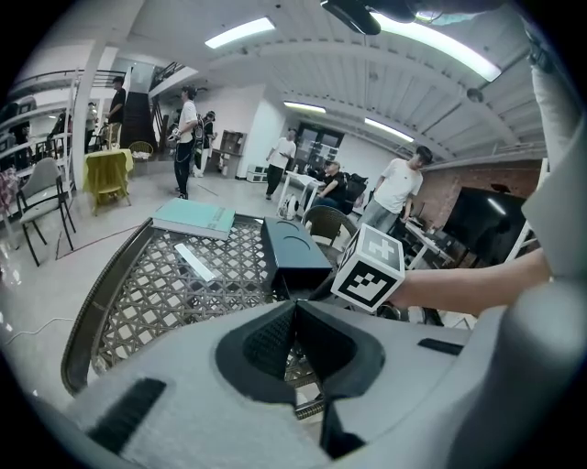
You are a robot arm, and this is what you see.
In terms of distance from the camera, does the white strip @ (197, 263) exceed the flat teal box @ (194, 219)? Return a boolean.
false
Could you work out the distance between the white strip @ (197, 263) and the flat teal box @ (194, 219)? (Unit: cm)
Estimated: 15 cm.
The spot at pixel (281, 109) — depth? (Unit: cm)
That's 336 cm.
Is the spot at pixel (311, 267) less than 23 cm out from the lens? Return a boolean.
false
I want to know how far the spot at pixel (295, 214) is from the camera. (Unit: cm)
Close to 251 cm.
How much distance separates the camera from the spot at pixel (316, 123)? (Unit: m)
Around 3.87 m.
